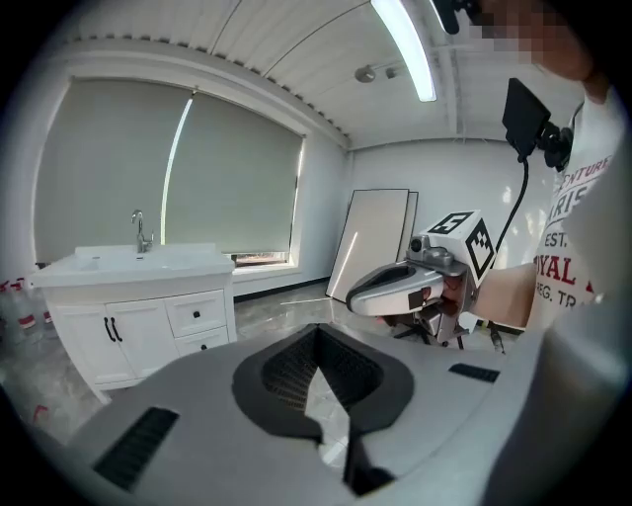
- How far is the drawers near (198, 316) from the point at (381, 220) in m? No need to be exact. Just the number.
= 2.3
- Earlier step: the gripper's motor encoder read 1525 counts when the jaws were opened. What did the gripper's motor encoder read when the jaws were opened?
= 1525 counts
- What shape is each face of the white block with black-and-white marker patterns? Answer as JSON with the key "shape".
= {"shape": "square"}
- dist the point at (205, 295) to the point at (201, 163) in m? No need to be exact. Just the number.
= 1.7
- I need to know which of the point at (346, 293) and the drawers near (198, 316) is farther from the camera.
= point at (346, 293)
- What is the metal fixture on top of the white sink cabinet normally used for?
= It is normally used to run water into the sink.
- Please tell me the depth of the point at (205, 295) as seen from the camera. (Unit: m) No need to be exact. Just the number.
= 0.6
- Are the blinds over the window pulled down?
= Yes, they are down.
